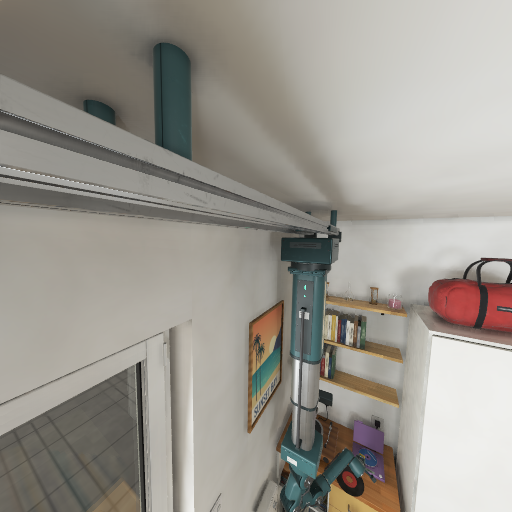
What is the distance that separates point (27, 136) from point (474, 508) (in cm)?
188.7

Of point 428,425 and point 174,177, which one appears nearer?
point 174,177

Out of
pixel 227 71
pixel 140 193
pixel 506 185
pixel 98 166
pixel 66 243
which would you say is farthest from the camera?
pixel 506 185

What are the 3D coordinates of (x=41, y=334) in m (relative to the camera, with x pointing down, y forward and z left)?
(0.151, 0.372, 0.411)

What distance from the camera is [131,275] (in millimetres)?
509

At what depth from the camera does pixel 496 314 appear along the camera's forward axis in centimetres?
92.8

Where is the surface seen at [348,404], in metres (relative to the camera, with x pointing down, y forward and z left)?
(1.259, 1.642, -0.784)

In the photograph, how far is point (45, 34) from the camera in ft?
0.507

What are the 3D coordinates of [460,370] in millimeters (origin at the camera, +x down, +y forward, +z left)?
(537, 909, -959)

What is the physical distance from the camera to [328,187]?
0.588 metres

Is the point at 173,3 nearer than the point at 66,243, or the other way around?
the point at 173,3

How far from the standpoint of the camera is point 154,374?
653 mm

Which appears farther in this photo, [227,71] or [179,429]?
[179,429]

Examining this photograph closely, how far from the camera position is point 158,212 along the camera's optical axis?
296 millimetres

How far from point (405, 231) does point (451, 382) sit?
2.974 ft

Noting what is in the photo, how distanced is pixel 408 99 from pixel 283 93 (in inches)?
5.58

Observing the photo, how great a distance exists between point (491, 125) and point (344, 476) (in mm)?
1988

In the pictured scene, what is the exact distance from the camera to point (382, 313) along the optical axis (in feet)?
4.832

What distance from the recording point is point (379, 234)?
57.15 inches

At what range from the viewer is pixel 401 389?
57.04 inches

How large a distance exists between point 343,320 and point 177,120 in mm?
1631

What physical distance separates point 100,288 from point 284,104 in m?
0.520

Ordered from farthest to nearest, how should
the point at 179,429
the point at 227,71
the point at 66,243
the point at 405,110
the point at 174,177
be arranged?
the point at 179,429, the point at 66,243, the point at 405,110, the point at 227,71, the point at 174,177
